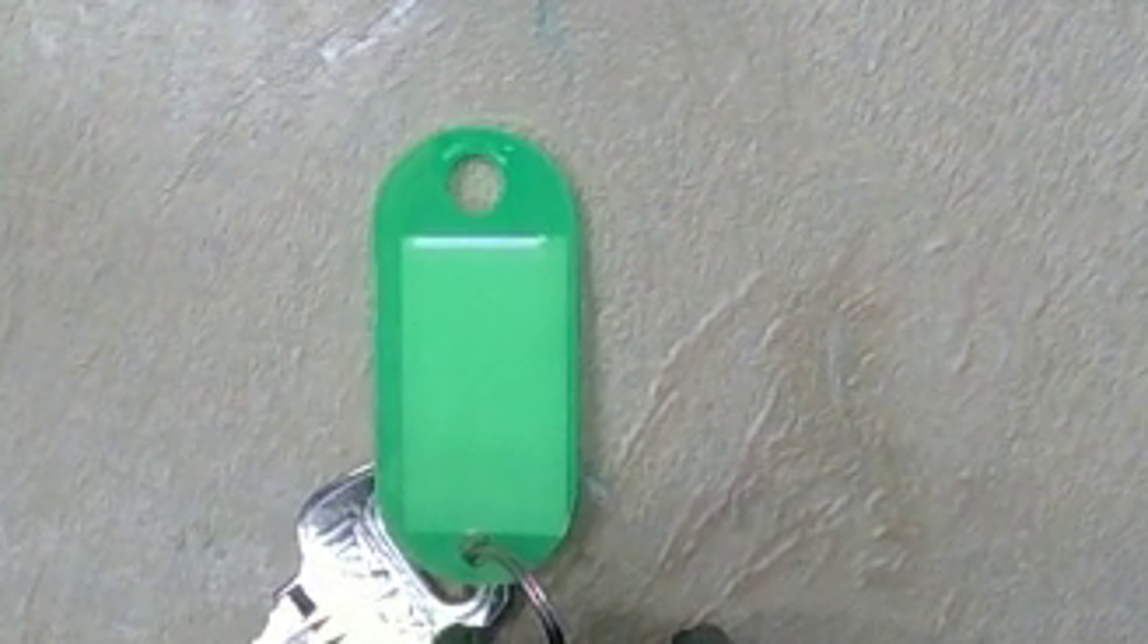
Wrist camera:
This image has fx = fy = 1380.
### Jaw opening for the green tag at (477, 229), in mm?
22 mm.

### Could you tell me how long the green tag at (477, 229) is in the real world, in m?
0.048 m.

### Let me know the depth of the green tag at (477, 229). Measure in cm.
14.7 cm.

